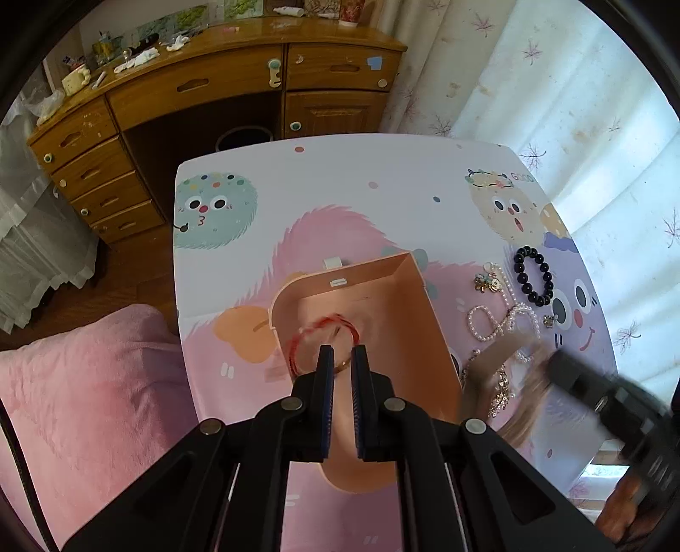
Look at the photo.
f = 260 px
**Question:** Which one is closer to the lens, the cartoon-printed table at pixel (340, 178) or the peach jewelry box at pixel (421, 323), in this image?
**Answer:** Of the peach jewelry box at pixel (421, 323) and the cartoon-printed table at pixel (340, 178), the one nearer the lens is the peach jewelry box.

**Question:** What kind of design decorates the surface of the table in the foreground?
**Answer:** The table surface is decorated with colourful, fuzzy cartoon characters that have faces.

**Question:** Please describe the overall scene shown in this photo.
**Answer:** The photo shows an indoor room in which a black gripper is positioned over a table printed with cartoon characters. An open peach-coloured container and several pieces of beaded jewellery are on the table. A wooden desk with drawers, pale curtains and a plush pink item are visible around it.

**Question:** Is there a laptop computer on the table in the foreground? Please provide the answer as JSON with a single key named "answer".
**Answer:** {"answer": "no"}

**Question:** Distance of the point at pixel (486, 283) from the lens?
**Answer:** In this image, the depth of the point at pixel (486, 283) is roughly 28.3cm.

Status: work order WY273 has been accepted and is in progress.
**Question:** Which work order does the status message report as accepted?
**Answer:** Work order WY273.

